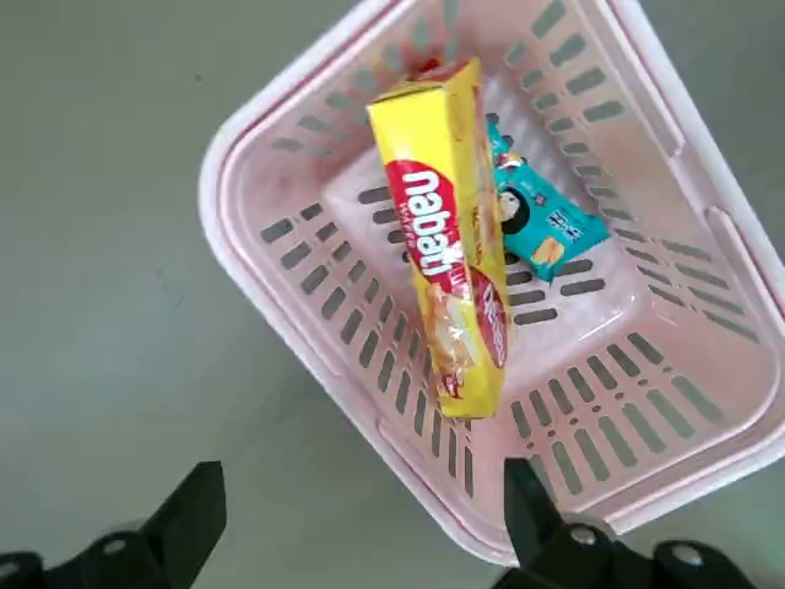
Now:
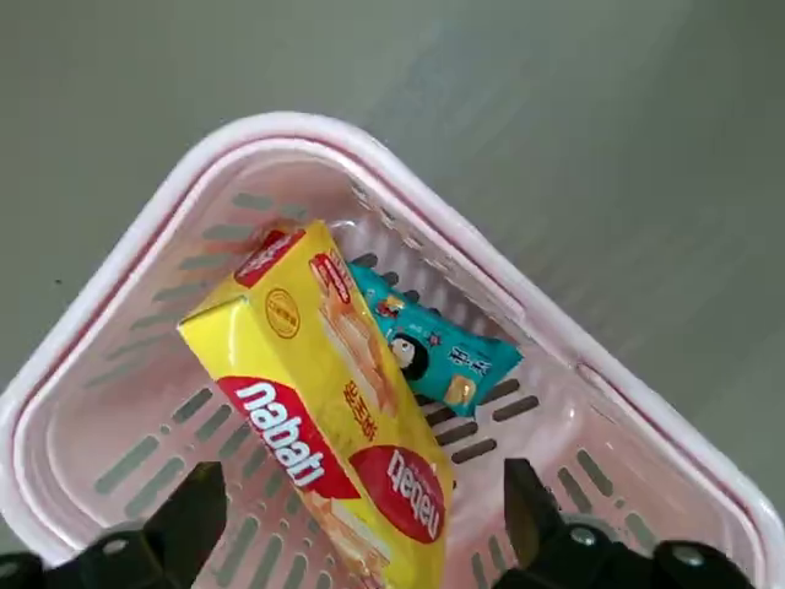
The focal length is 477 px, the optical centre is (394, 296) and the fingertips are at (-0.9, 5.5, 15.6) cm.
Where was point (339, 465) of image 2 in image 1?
[463, 267]
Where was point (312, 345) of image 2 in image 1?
[466, 158]
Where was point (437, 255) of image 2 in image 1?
[599, 98]
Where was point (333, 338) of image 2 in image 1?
[475, 162]
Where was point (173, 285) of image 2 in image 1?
[369, 70]
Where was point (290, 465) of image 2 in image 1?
[426, 254]
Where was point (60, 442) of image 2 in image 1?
[244, 190]
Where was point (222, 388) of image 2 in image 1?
[391, 170]
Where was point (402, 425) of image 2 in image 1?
[495, 268]
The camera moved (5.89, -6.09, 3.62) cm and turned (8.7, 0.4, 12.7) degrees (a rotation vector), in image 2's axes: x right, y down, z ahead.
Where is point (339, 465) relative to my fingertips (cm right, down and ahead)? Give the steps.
Same point in image 1: (463, 267)
Lens distortion: small
Corrected for the turn = (463, 267) rotated by (-8.7, -0.4, -12.7) degrees = (460, 325)
Parallax in y = 325 - 465 = -140 px
Pixels from centre = 325 - 296 = 29 px
Depth = (focal length * move down - pixels from centre * move ahead) / parallax = (477 * (-6.09) - 29 * 3.62) / (-140) = (-2904.93 - 104.98) / (-140) = -3009.91 / (-140) = 21.5 cm
Right of the camera = (x - centre x) * depth / focal length = (339 - 394) * 21.5 / 477 = -2.5 cm
Down from the camera = (y - centre y) * depth / focal length = (465 - 296) * 21.5 / 477 = 7.6 cm
From the fingertips = (right, down, depth) - fingertips = (-2.5, 7.6, 21.5) - (-0.9, 5.5, 15.6) = (-1.6, 2.1, 5.9) cm
Is that point where the fingertips would close? no
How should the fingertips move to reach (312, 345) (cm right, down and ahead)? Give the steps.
Same point in image 1: (466, 158)
Lens distortion: small
Corrected for the turn = (466, 158) rotated by (-8.7, -0.4, -12.7) degrees = (437, 222)
Parallax in x = 437 - 312 = 125 px
Pixels from centre = 437 - 394 = 43 px
Depth = (focal length * move right - pixels from centre * move ahead) / parallax = (477 * 5.89 - 43 * 3.62) / 125 = (2809.53 - 155.66) / 125 = 2653.87 / 125 = 21.2 cm
Right of the camera = (x - centre x) * depth / focal length = (312 - 394) * 21.2 / 477 = -3.6 cm
Down from the camera = (y - centre y) * depth / focal length = (345 - 296) * 21.2 / 477 = 2.2 cm
From the fingertips = (right, down, depth) - fingertips = (-3.6, 2.2, 21.2) - (-0.9, 5.5, 15.6) = (-2.7, -3.3, 5.6) cm
Is that point where the fingertips would close? no
